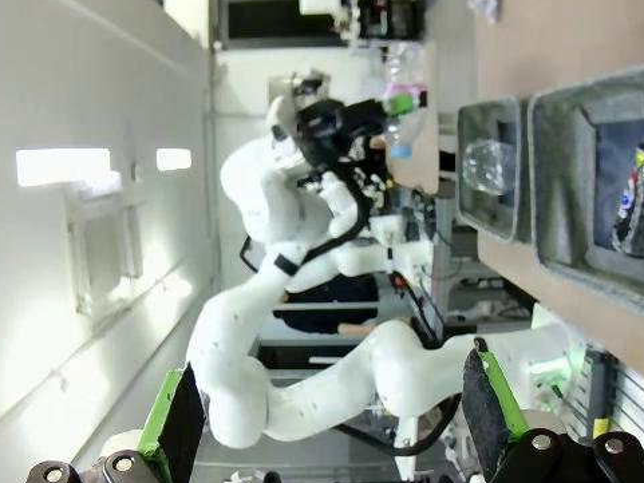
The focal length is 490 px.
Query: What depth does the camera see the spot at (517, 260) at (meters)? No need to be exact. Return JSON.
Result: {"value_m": 0.85}
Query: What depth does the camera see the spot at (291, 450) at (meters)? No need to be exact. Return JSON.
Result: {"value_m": 3.89}
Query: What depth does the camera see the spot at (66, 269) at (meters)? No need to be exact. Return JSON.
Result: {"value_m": 2.45}
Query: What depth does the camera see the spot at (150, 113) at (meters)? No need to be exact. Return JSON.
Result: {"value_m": 3.85}
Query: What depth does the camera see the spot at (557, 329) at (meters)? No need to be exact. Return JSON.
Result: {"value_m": 0.91}
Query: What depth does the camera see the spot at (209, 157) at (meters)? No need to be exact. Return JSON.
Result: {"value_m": 5.65}
